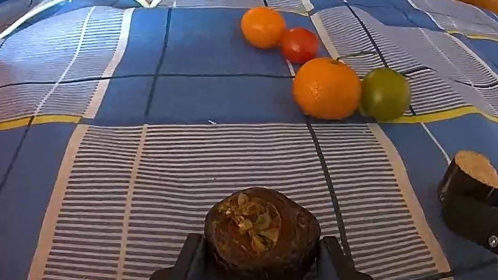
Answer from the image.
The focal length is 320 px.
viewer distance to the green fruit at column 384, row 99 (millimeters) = 179
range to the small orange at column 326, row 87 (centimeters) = 17
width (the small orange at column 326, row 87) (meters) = 0.04
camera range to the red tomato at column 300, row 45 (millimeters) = 222
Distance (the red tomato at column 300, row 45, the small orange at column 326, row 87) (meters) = 0.07
